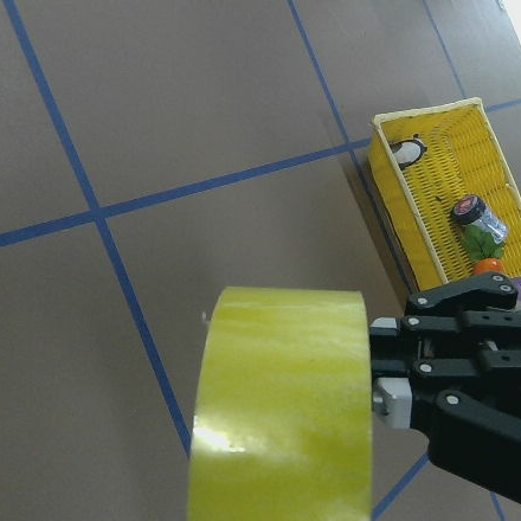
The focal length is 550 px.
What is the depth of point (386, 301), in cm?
70.9
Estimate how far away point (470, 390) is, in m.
0.23
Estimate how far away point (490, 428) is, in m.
0.20
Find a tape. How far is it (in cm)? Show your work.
Position in the image: (282, 401)
Edge pixels: (195, 404), (371, 404)
Span in pixels = 371 − 195 = 176 px
Real span ≈ 5.5 cm
Depth = focal length × real span / span in pixels = 550 × 5.5 / 176 = 17.2 cm
